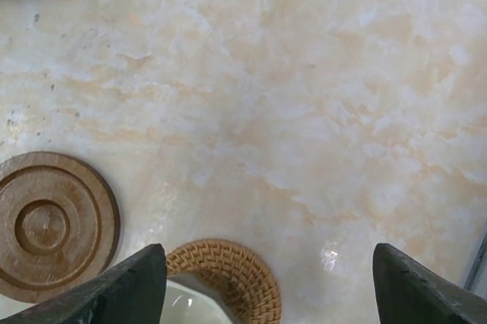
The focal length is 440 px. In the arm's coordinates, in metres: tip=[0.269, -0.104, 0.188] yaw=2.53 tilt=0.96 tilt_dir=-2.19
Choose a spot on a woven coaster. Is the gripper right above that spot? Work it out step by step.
Woven coaster: at (219, 261)
Spot straight below the gripper: (269, 244)
Offset right in the picture ~ -0.037 m
Offset up in the picture ~ -0.013 m
Picture right, in the arm's axes = (cos(yaw), sin(yaw)) = (cos(2.53), sin(2.53)) = (-0.819, 0.574)
Picture up, in the arm's axes = (-sin(yaw), cos(yaw)) = (-0.574, -0.819)
Move = offset right * picture right + offset up * picture up = -0.037 * (-0.819, 0.574) + (-0.013) * (-0.574, -0.819) = (0.038, -0.011) m
New position = tip + move = (0.269, -0.104) + (0.038, -0.011) = (0.307, -0.115) m
Length of the move = sqrt(0.038**2 + (-0.011)**2) = 0.040 m
Lined up (within 0.02 m)? 0.040 >= 0.02, so no
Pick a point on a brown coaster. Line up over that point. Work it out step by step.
Brown coaster: at (42, 215)
Spot straight below the gripper: (269, 244)
Offset right in the picture ~ -0.167 m
Offset up in the picture ~ 0.019 m
Picture right, in the arm's axes = (cos(yaw), sin(yaw)) = (cos(2.53), sin(2.53)) = (-0.819, 0.574)
Picture up, in the arm's axes = (-sin(yaw), cos(yaw)) = (-0.574, -0.819)
Move = offset right * picture right + offset up * picture up = -0.167 * (-0.819, 0.574) + 0.019 * (-0.574, -0.819) = (0.126, -0.111) m
New position = tip + move = (0.269, -0.104) + (0.126, -0.111) = (0.395, -0.215) m
Length of the move = sqrt(0.126**2 + (-0.111)**2) = 0.168 m
Lined up before moving (within 0.02 m)? 0.168 >= 0.02, so no
